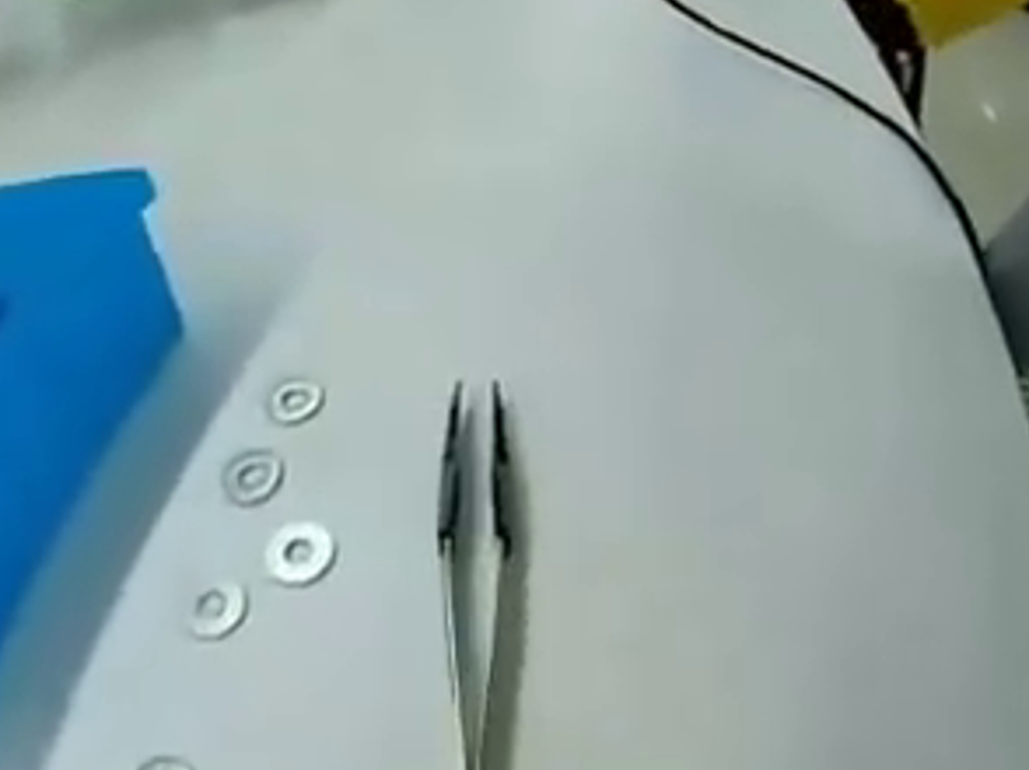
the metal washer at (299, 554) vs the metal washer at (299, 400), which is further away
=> metal washer at (299, 400)
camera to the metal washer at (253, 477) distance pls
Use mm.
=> 177
